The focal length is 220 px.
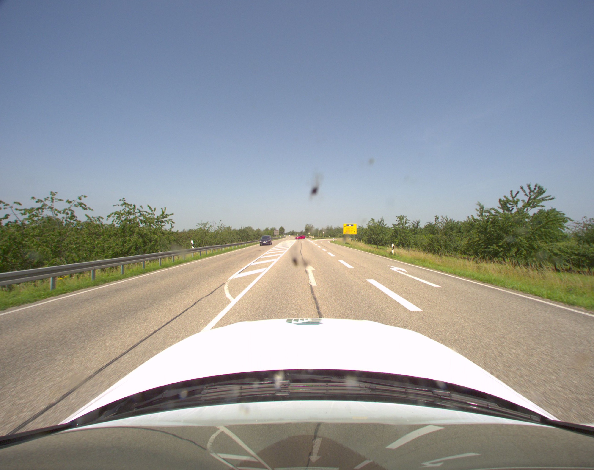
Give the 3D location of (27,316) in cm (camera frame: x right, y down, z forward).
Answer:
(-571, 170, 465)

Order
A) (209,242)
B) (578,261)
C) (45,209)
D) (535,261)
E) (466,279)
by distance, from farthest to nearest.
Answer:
1. (209,242)
2. (578,261)
3. (535,261)
4. (45,209)
5. (466,279)

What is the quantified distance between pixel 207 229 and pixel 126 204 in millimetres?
21899

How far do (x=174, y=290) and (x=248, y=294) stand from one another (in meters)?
2.49

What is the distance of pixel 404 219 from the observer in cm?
3722

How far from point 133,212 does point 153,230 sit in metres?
2.66

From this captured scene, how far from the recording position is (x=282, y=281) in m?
7.63

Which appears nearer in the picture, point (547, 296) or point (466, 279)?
point (547, 296)

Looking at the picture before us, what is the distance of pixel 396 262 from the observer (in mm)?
13681

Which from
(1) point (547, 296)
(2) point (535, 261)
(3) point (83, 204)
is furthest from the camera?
(2) point (535, 261)

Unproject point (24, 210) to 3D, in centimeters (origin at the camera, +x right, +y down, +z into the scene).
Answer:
(-1752, -142, 1405)

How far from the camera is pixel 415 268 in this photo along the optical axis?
11157 millimetres

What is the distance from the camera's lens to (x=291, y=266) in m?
11.3

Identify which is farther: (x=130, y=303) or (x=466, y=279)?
(x=466, y=279)

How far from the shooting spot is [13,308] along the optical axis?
523 cm

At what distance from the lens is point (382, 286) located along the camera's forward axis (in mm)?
6732

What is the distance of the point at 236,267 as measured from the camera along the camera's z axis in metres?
11.3

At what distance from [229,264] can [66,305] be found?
7582mm

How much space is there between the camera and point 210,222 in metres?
39.4

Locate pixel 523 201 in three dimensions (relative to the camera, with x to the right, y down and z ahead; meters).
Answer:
(20.15, -2.83, 20.14)

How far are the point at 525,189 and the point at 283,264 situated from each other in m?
23.5

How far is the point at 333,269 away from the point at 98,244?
21.1 meters

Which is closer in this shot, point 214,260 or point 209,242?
point 214,260
